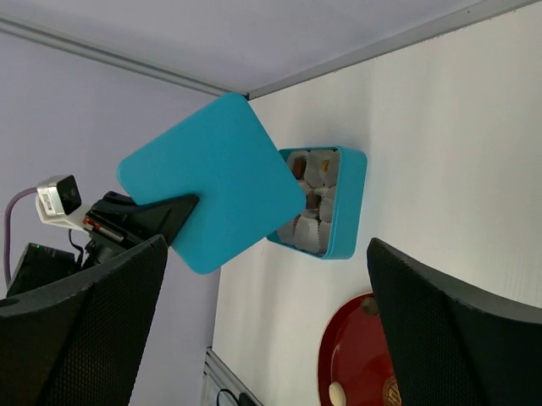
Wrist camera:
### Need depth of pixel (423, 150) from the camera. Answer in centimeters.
46.0 cm

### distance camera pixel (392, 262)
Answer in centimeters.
12.0 cm

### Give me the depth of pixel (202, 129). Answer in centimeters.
39.5 cm

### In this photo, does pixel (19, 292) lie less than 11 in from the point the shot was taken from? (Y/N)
N

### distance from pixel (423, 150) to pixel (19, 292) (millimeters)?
523 mm

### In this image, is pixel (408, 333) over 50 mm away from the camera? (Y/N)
Y

